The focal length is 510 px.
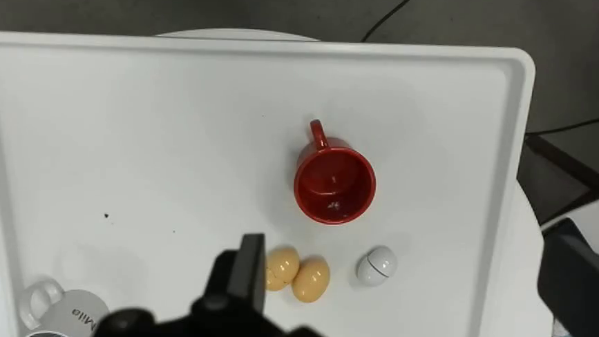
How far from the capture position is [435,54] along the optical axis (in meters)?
0.590

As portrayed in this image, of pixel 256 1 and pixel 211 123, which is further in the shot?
pixel 256 1

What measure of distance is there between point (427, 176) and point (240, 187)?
23.9cm

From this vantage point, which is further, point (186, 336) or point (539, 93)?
point (539, 93)

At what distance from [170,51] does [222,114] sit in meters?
0.094

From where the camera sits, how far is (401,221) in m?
0.660

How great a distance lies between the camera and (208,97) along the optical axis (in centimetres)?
61.8

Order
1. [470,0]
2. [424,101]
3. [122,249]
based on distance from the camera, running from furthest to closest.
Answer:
[470,0]
[122,249]
[424,101]

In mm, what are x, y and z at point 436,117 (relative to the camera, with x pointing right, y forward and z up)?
(167, 623, 62)

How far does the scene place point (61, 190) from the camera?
0.654 metres

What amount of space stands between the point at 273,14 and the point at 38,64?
90.5 cm

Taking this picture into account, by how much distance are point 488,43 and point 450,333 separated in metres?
0.967

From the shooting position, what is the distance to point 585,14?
4.567 feet

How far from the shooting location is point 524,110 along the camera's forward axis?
0.600 m

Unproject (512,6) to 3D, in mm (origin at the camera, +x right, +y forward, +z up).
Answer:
(576, 1389, 436)

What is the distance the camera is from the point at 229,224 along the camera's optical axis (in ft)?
2.172

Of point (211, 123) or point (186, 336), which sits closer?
point (186, 336)

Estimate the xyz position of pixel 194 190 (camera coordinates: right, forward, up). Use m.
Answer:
(-0.134, 0.649, -0.028)

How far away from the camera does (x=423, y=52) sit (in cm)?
59.0

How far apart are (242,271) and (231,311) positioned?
2.0 cm

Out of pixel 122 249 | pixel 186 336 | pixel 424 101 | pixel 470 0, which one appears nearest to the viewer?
pixel 186 336

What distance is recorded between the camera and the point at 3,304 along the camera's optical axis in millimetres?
715

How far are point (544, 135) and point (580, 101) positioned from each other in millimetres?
132
